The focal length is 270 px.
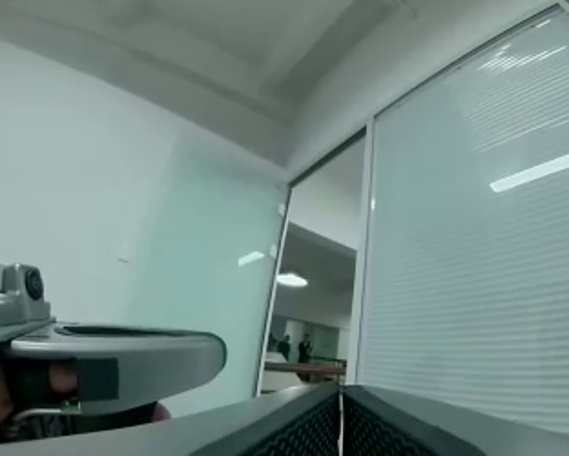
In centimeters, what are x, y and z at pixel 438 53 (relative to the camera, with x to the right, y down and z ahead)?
(74.9, -92.1, 115.4)

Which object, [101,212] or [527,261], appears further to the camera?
[101,212]

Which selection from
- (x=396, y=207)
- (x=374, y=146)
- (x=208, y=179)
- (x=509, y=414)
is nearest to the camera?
(x=509, y=414)

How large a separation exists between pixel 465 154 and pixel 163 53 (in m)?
2.48

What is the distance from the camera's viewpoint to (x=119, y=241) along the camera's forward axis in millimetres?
1545

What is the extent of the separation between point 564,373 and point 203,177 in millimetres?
2024

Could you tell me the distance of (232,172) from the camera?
2.00m

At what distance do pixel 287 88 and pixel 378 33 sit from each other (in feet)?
3.39

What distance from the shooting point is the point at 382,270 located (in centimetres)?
101.7

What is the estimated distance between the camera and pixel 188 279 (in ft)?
5.50

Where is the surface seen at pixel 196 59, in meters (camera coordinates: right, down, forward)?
(-0.831, -1.497, 2.303)

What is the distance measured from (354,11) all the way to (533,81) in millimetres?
1761

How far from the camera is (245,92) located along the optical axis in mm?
2458

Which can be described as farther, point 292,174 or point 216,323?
point 292,174

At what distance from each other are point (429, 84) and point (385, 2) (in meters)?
1.23

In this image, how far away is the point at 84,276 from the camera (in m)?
1.40

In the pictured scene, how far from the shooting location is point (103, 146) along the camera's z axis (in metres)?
1.63

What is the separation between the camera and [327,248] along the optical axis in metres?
2.62

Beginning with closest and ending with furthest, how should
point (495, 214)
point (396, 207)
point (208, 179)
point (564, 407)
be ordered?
1. point (564, 407)
2. point (495, 214)
3. point (396, 207)
4. point (208, 179)

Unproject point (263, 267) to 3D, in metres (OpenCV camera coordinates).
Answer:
(-0.150, 0.273, 1.940)

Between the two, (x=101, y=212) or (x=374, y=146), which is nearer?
(x=374, y=146)

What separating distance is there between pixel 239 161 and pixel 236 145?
149 mm

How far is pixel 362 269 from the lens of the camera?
1.11 metres
